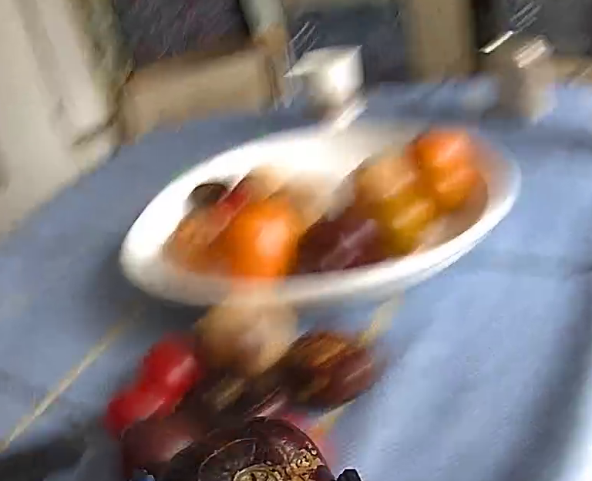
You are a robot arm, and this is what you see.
[request] Report the depth value at the point at <31, 126>. In meters, please. Number only.
[reply] 1.397
[request] Report the depth value at the point at <140, 139>. In meters, please. Number only.
[reply] 0.792
[request] Report the depth value at the point at <583, 429>. In meters, please. Number only.
[reply] 0.149
[request] Report the depth value at the point at <349, 122>. In meters, please. Number only.
[reply] 0.581
[request] Report the depth value at the point at <101, 298>. In meters, please. Number only.
[reply] 0.330
[request] Report the depth value at the point at <543, 269>. In meters, please. Number only.
[reply] 0.248
